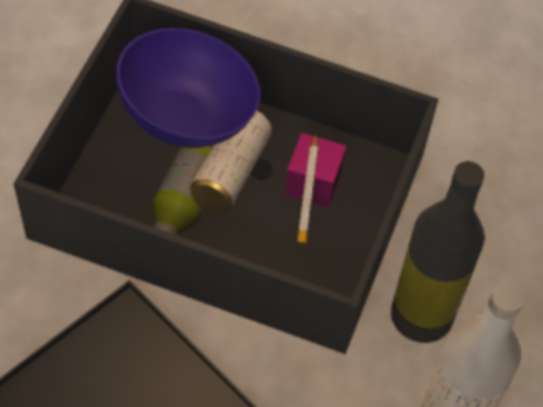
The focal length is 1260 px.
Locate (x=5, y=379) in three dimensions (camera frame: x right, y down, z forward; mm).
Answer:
(-291, 193, 1391)

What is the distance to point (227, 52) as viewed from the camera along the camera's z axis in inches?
59.40

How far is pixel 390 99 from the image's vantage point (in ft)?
4.946

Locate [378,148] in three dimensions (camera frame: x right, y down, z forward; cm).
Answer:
(13.5, -6.9, 158.6)

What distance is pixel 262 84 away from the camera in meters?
1.581

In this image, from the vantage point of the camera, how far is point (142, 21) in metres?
1.568

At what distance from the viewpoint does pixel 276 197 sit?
1.540m

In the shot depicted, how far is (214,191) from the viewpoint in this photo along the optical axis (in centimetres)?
142.9

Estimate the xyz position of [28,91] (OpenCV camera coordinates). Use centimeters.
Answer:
(-30.5, -14.1, 160.9)

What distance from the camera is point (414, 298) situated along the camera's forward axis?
1373 mm

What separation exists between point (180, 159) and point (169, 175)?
0.024 meters

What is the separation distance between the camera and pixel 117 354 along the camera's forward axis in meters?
1.419

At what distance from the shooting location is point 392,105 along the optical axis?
151.6 centimetres
